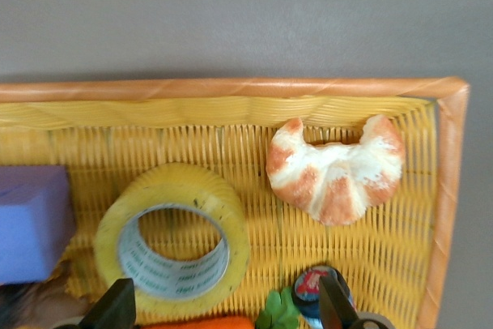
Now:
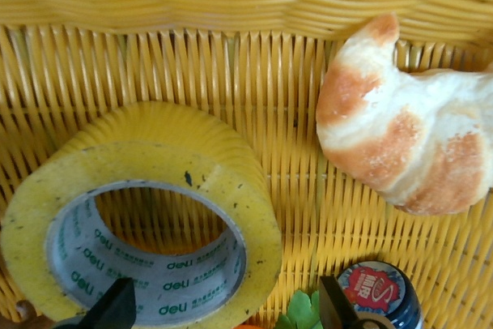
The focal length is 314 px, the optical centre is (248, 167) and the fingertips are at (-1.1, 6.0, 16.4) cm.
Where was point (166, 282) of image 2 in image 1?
[180, 276]
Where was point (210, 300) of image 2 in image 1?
[208, 282]
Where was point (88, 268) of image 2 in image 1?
[134, 262]
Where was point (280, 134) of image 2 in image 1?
[251, 180]
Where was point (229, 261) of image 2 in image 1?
[220, 258]
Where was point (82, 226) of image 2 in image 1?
[131, 237]
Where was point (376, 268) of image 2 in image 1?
[322, 270]
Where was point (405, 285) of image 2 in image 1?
[340, 279]
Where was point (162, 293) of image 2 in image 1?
[178, 282]
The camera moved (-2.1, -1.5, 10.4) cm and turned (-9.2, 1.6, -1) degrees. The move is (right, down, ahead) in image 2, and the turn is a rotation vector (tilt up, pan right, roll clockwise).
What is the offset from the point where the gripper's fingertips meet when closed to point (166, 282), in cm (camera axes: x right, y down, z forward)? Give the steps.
Same point in image 1: (180, 276)
Lens distortion: small
With the camera's turn undone = (180, 276) rotated by (9.2, -1.6, 1) degrees = (172, 221)
Disparity in y = 221 − 282 = -61 px
Pixels from centre = 221 − 167 = 54 px
Depth = (focal length × move down − pixels from centre × move ahead) / disparity = (314 × (-1.5) − 54 × 10.4) / (-61) = (-471 − 561.6) / (-61) = -1032.6 / (-61) = 16.9 cm
Right of the camera = (x − centre x) × depth / focal length = (166 − 248) × 16.9 / 314 = -4.4 cm
Down from the camera = (y − centre y) × depth / focal length = (282 − 167) × 16.9 / 314 = 6.2 cm
Offset = (right, down, depth) − fingertips = (-4.4, 6.2, 16.9) − (-1.1, 6.0, 16.4) = (-3.3, 0.2, 0.5) cm
Between the fingers? maybe
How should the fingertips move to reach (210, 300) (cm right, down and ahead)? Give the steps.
Same point in image 1: (208, 282)
Lens distortion: small
With the camera's turn undone = (208, 282) rotated by (9.2, -1.6, 1) degrees = (199, 227)
Disparity in y = 227 − 300 = -73 px
Pixels from centre = 227 − 167 = 60 px
Depth = (focal length × move down − pixels from centre × move ahead) / disparity = (314 × (-1.5) − 60 × 10.4) / (-73) = (-471 − 624) / (-73) = -1095 / (-73) = 15.0 cm
Right of the camera = (x − centre x) × depth / focal length = (210 − 248) × 15.0 / 314 = -1.8 cm
Down from the camera = (y − centre y) × depth / focal length = (300 − 167) × 15.0 / 314 = 6.4 cm
Offset = (right, down, depth) − fingertips = (-1.8, 6.4, 15.0) − (-1.1, 6.0, 16.4) = (-0.7, 0.4, -1.4) cm
Between the fingers? yes
